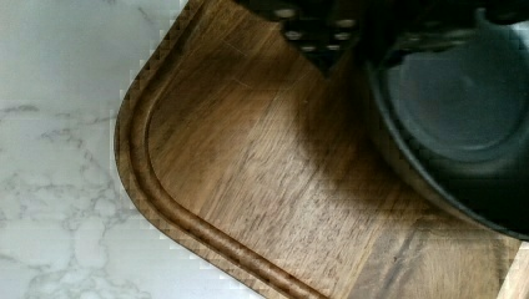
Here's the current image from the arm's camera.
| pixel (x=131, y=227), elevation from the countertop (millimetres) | 0 |
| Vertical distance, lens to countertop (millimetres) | 214 |
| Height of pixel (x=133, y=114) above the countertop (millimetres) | 15 |
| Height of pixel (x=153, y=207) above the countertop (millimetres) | 16 |
